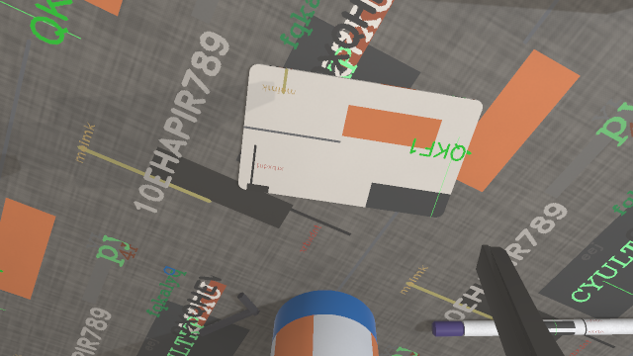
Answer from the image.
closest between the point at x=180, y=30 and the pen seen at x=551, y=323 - The point at x=180, y=30
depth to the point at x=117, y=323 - 25.7 centimetres
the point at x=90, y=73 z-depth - 18.6 centimetres
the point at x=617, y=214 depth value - 21.6 centimetres
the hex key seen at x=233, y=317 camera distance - 24.9 centimetres
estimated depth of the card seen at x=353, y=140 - 19.8 centimetres
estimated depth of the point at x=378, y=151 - 20.1 centimetres
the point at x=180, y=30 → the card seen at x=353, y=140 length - 7.4 centimetres
